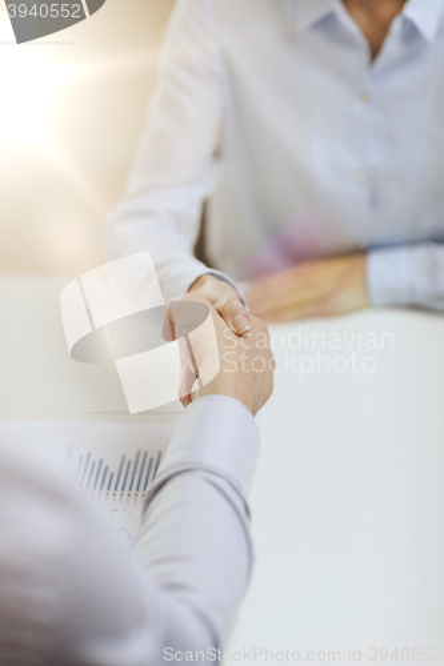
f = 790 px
1. Tell me how wide the shirt cuff at column 215, row 441 is. (Unit: m) Return JSON.
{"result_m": 0.090}
2. What's the range from the camera to the shirt cuff at column 215, row 441? (Unit: m) Return JSON.
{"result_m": 0.767}
